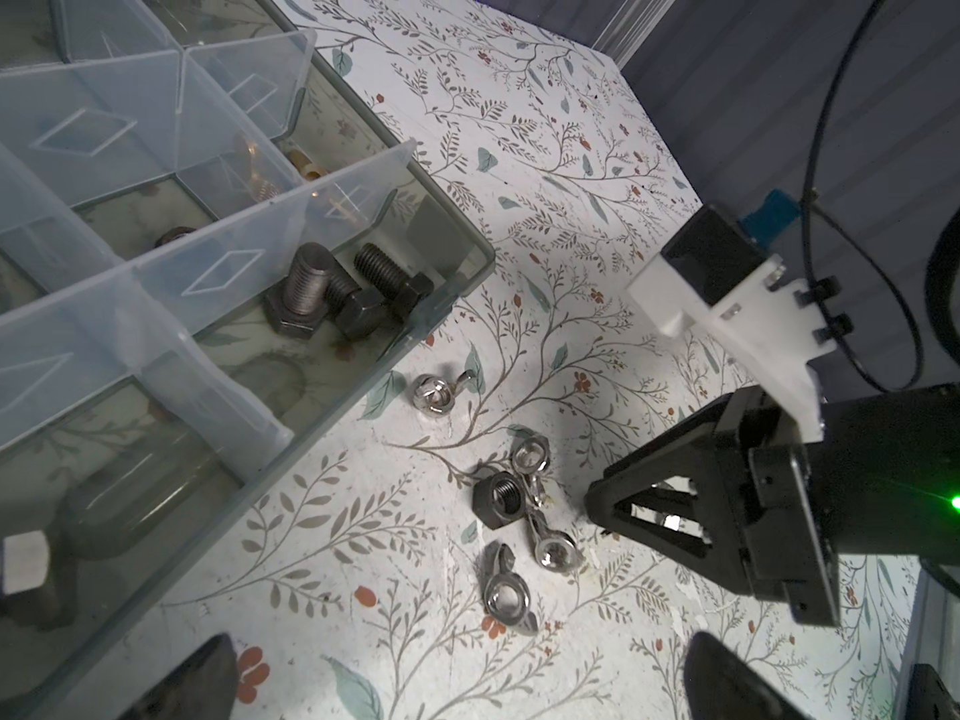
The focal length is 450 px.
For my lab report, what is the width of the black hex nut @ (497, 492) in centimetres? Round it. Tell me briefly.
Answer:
Around 3 cm, I'd say.
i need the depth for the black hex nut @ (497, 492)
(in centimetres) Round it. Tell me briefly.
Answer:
23 cm, roughly.
